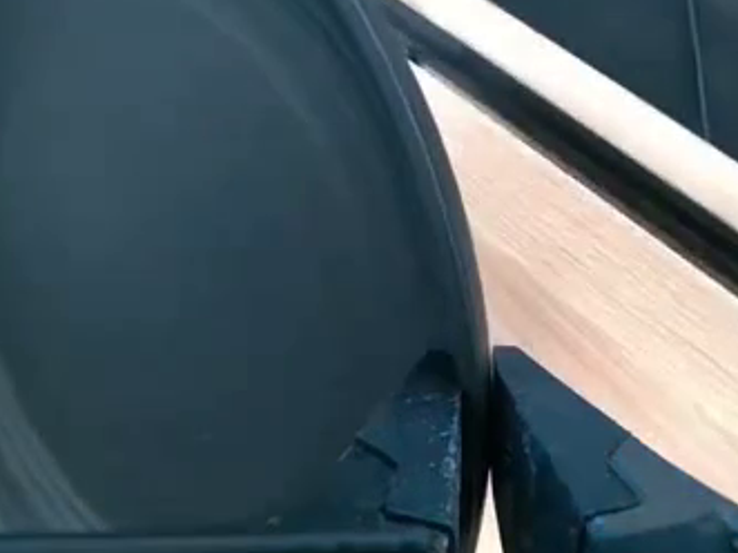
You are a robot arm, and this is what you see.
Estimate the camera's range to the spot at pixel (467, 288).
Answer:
Approximately 100 millimetres.
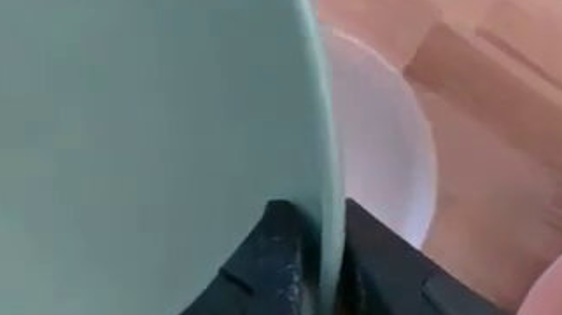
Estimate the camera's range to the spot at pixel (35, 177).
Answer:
Approximately 146 millimetres.
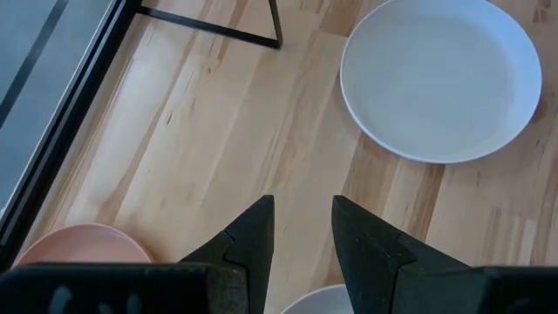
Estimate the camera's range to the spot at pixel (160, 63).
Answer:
Approximately 347 millimetres.
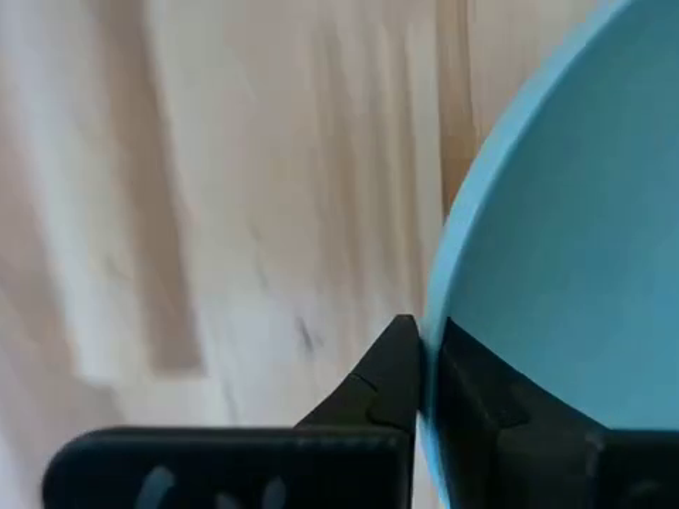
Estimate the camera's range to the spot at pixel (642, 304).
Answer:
Approximately 122 millimetres.
